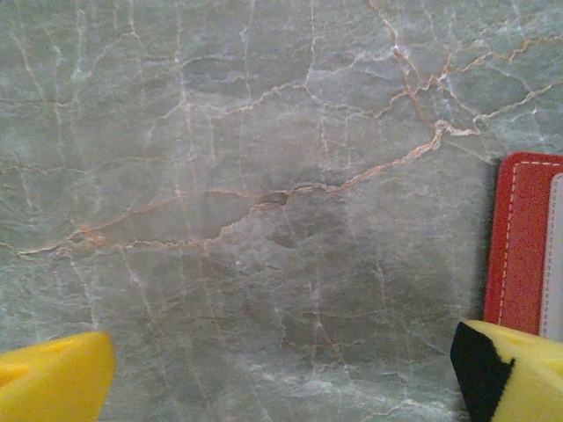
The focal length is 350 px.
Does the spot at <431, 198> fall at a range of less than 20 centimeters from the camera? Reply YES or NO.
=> YES
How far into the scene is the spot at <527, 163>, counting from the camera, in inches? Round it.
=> 4 inches
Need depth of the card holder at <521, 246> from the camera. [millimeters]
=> 106 millimeters
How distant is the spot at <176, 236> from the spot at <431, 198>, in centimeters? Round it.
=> 9 centimeters
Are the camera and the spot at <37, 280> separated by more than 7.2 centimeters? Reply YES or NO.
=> YES
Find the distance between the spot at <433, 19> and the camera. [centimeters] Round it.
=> 11 centimeters
